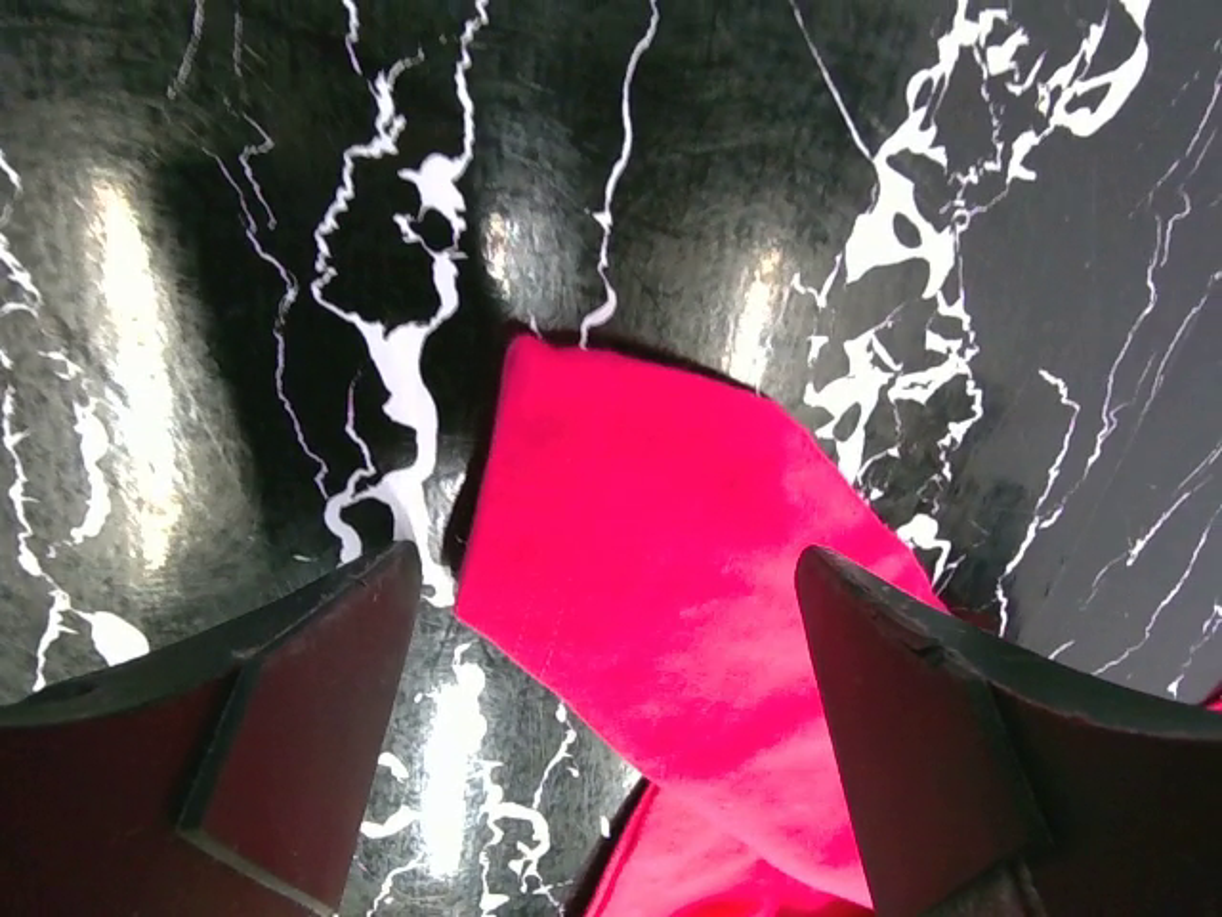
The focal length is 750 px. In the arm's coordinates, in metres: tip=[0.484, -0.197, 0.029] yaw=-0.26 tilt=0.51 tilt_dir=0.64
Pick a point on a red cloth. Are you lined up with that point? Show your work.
Red cloth: pixel (655, 497)
Where the gripper would land: (600, 556)
Offset right in the image ≈ 0.013 m
Offset up in the image ≈ 0.011 m
Image right, in the arm's axes = (cos(yaw), sin(yaw)) = (cos(-0.26), sin(-0.26)) = (0.966, -0.257)
Image up, in the arm's axes = (-sin(yaw), cos(yaw)) = (0.257, 0.966)
Move = offset right × image right + offset up × image up = 0.013 × (0.966, -0.257) + 0.011 × (0.257, 0.966) = (0.015, 0.007) m
Goal = tip + move = (0.484, -0.197) + (0.015, 0.007) = (0.499, -0.190) m
Distance to move = √(0.015² + 0.007²) = 0.017 m
Lined up (within 0.02 m)? 0.017 < 0.02, so yes
